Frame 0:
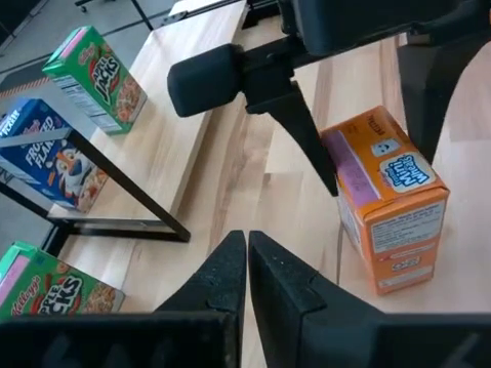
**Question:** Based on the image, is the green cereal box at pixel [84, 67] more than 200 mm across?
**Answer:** no

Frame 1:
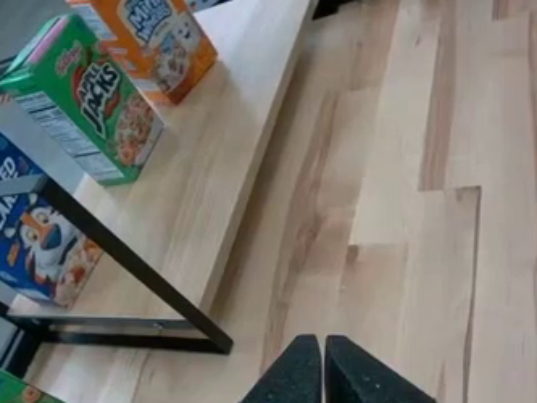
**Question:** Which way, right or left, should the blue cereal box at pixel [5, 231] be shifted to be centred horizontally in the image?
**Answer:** right

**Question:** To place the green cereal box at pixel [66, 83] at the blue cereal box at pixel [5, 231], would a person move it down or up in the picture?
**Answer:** down

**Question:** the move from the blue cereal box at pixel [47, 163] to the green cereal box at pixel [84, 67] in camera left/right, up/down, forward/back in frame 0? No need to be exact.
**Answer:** right: 22 mm; up: 117 mm; forward: 43 mm

